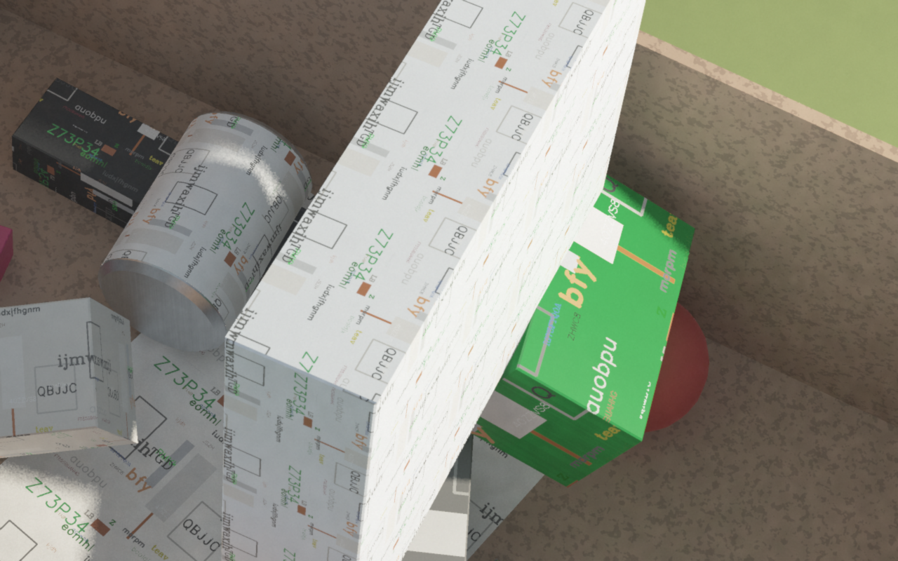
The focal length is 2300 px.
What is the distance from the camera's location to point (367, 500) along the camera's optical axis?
34.01 inches

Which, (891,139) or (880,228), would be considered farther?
(891,139)

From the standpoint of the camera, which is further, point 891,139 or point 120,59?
point 891,139

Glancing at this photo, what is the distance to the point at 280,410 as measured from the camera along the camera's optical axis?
837 mm

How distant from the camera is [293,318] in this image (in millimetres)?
825

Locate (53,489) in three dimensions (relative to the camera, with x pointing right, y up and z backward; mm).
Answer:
(-201, -106, -1168)

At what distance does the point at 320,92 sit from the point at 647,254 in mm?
218

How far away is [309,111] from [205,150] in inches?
3.21

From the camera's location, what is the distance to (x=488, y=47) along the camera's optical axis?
911mm

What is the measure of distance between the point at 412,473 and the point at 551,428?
0.163m

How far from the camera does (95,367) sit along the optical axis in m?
1.065

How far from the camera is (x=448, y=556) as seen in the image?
110.0cm

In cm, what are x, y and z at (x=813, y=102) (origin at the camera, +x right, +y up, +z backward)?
(40.2, 19.6, -253.7)

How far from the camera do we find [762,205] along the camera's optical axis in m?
1.148

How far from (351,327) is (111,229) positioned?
447mm

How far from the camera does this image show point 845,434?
1251 millimetres

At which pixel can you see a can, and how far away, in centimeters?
[205,231], 116.9 centimeters

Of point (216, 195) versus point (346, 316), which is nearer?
point (346, 316)
